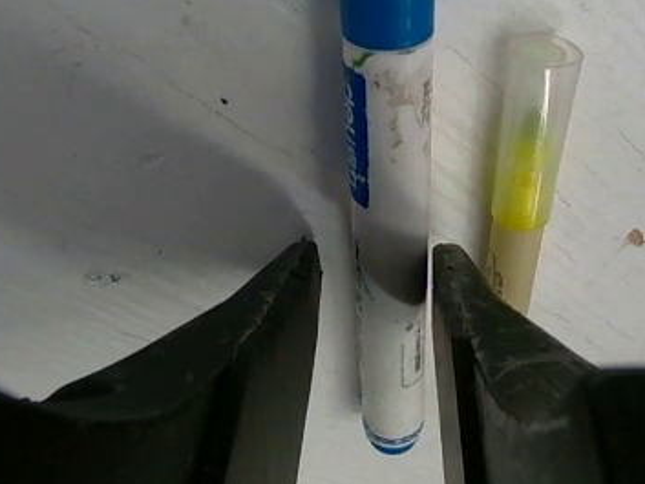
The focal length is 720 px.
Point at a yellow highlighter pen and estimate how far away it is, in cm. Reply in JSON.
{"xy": [545, 63], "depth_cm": 13.0}
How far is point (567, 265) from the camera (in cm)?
17.3
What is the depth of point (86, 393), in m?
0.07
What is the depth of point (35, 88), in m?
0.11
